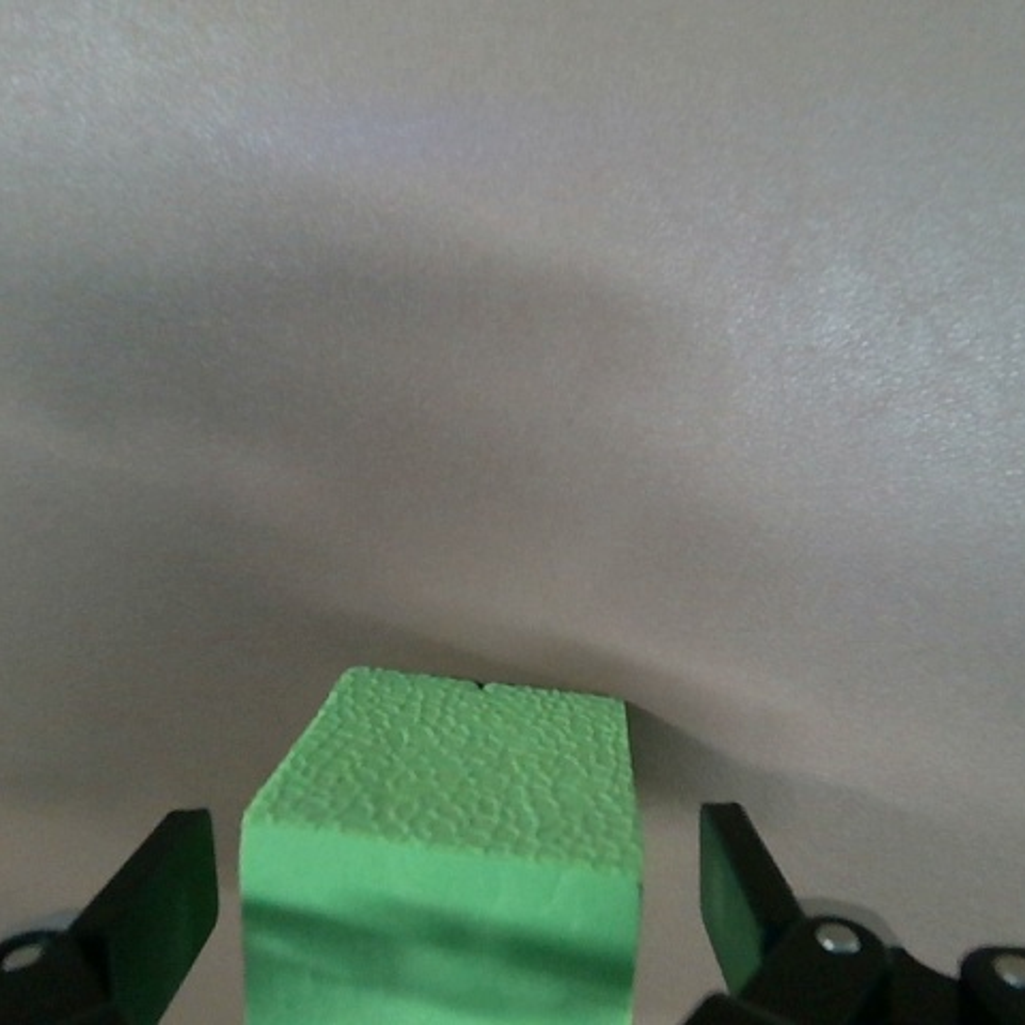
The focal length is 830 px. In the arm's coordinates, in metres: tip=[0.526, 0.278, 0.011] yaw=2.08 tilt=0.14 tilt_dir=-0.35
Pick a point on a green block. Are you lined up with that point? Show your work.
Green block: at (445, 833)
Spot straight below the gripper: (458, 816)
Gap right in the image ~ 0.005 m
Gap up in the image ~ 0.020 m (measured in the arm's xy plane; from this camera angle, the point appears below the landing spot)
Image right, in the arm's axes = (cos(yaw), sin(yaw)) = (cos(2.08), sin(2.08)) = (-0.487, 0.873)
Image up, in the arm's axes = (-sin(yaw), cos(yaw)) = (-0.873, -0.487)
Move = gap right * image right + gap up * image up = 0.005 * (-0.487, 0.873) + 0.020 * (-0.873, -0.487) = (-0.020, -0.005) m
New position = tip + move = (0.526, 0.278) + (-0.020, -0.005) = (0.506, 0.273) m
Length of the move = sqrt((-0.020)**2 + (-0.005)**2) = 0.021 m
Lined up (within 0.02 m)? 0.021 >= 0.02, so no
